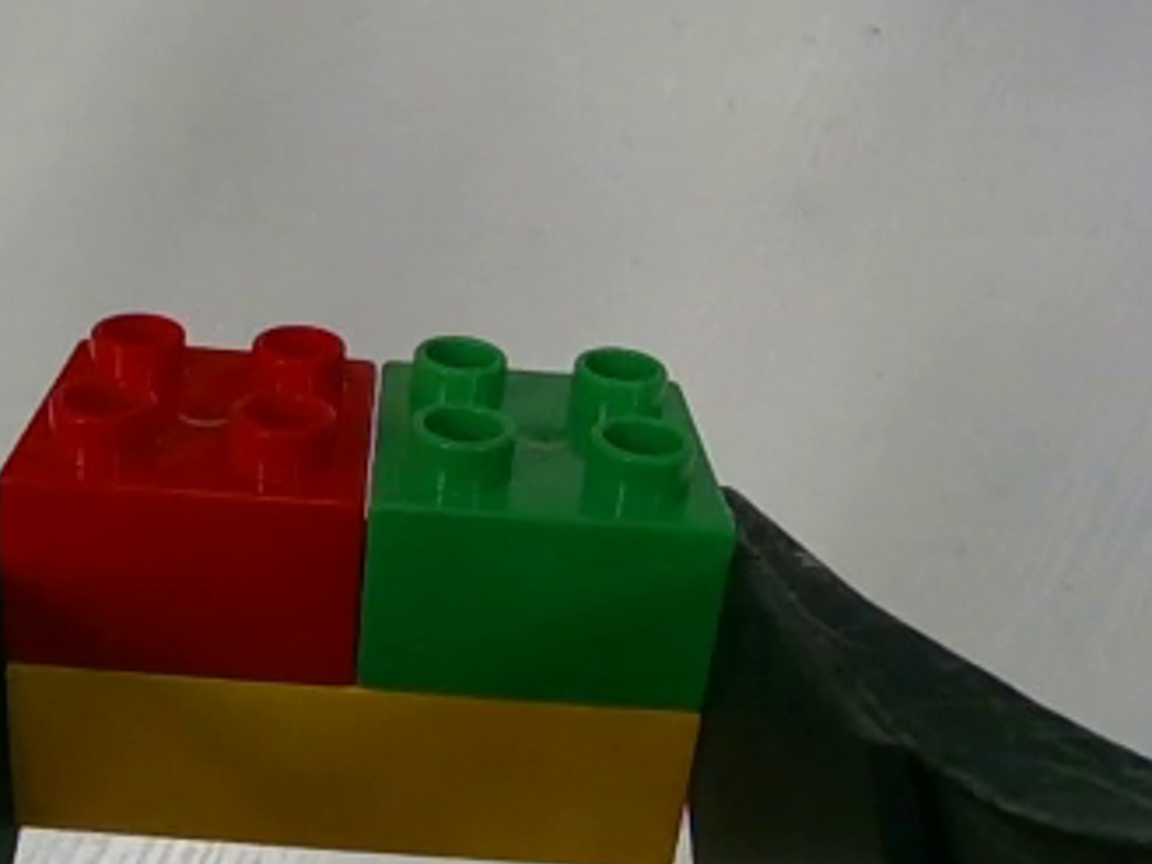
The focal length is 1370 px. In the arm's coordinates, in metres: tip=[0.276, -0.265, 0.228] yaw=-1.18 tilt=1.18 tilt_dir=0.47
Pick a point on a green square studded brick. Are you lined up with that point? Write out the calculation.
Green square studded brick: pixel (554, 533)
Where the gripper would land if lowered vertically: (344, 526)
Gap right in the image ≈ 0.025 m
Gap up in the image ≈ -0.006 m
Image right, in the arm's axes = (cos(yaw), sin(yaw)) = (cos(-1.18), sin(-1.18)) = (0.381, -0.925)
Image up, in the arm's axes = (-sin(yaw), cos(yaw)) = (0.925, 0.381)
Move = gap right × image right + gap up × image up = 0.025 × (0.381, -0.925) + (-0.006) × (0.925, 0.381) = (0.004, -0.025) m
Target = tip + move = (0.276, -0.265) + (0.004, -0.025) = (0.280, -0.290) m
Length of the move = √(0.004² + (-0.025)²) = 0.025 m
Lined up (within 0.02 m)? 0.025 ≥ 0.02, so no
